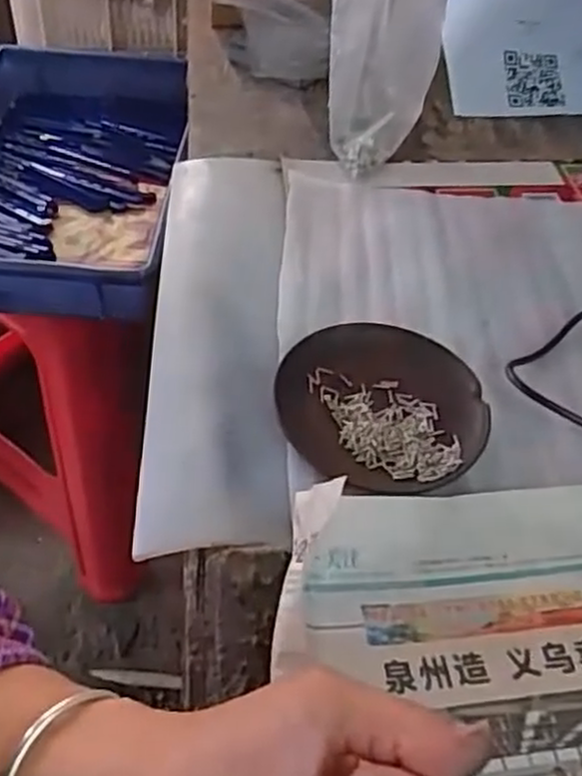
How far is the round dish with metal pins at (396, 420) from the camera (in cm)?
41.6
